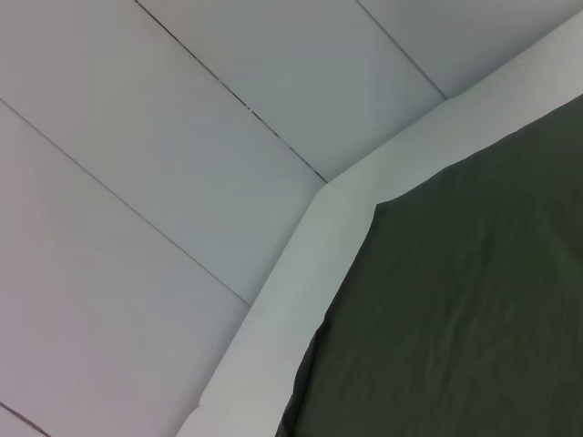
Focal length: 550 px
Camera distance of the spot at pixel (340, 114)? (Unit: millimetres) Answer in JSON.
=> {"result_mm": 1162}
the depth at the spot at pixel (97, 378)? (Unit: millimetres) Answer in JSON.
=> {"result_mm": 910}
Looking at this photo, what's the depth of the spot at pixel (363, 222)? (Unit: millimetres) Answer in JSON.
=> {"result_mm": 920}
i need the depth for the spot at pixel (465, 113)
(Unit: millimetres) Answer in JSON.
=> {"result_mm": 895}
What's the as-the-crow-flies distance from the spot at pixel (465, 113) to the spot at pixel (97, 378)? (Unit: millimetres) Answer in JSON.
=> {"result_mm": 737}
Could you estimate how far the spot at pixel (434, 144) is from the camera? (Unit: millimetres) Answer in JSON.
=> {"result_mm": 908}
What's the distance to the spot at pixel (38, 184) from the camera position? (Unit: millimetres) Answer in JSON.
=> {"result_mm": 952}
